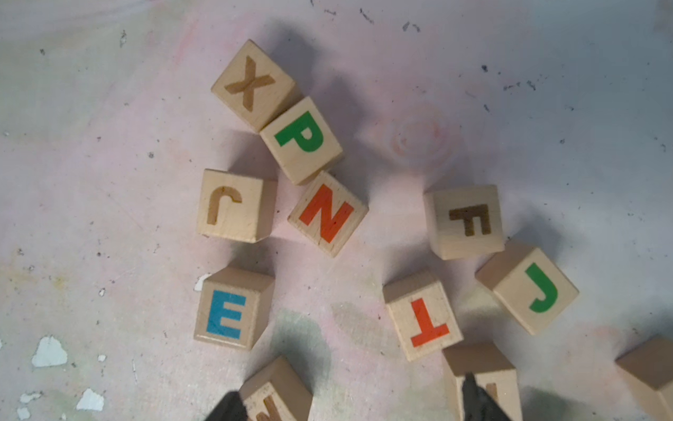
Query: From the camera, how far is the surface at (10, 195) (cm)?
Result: Estimated at 21.2 cm.
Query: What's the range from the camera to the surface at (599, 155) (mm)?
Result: Looks like 191 mm.
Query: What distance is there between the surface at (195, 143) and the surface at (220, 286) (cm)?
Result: Close to 7.8 cm.
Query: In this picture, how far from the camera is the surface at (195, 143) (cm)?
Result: The depth is 20.4 cm.
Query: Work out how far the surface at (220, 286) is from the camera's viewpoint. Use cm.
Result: I'd estimate 17.7 cm.
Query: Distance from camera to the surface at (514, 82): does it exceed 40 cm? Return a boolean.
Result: false
